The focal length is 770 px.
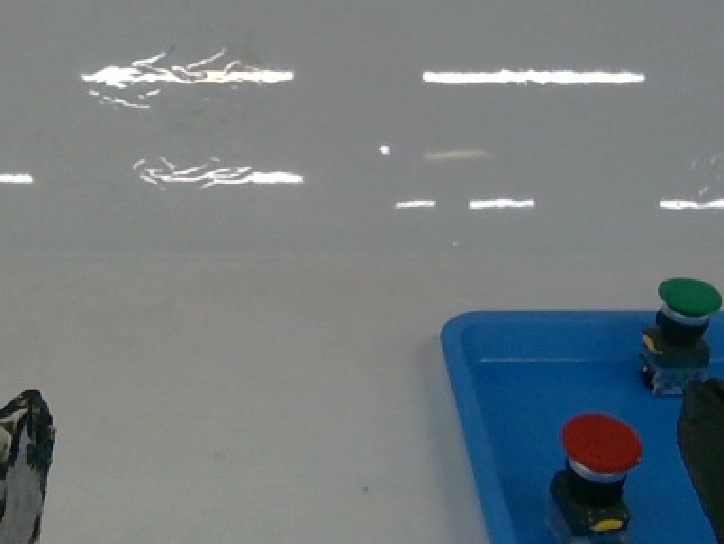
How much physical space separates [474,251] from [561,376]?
194 millimetres

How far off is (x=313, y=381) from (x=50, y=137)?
348 mm

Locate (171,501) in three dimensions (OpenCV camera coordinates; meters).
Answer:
(-0.112, 0.135, 0.446)

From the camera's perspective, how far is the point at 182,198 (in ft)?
2.270

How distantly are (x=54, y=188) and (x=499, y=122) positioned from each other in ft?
1.350

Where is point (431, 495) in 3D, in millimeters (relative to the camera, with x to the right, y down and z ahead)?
(39, 130, 454)

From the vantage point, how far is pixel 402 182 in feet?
2.296

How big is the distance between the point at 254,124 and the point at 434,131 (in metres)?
0.163

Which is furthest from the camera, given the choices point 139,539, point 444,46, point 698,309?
point 444,46

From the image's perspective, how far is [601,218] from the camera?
2.344 ft

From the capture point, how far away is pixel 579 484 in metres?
0.391

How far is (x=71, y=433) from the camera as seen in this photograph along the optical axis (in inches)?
19.25

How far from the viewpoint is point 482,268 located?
0.687 meters

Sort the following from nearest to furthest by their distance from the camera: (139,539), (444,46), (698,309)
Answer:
1. (139,539)
2. (698,309)
3. (444,46)

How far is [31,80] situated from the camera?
2.179 feet

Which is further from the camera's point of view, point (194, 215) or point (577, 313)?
point (194, 215)

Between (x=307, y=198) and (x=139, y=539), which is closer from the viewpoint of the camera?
(x=139, y=539)

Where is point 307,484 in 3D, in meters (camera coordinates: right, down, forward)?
(-0.033, 0.127, 0.460)

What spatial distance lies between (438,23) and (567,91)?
0.431 feet

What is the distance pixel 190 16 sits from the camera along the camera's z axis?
2.178ft

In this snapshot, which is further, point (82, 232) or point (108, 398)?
point (82, 232)

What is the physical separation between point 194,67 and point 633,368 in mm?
441

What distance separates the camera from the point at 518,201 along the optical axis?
2.322ft
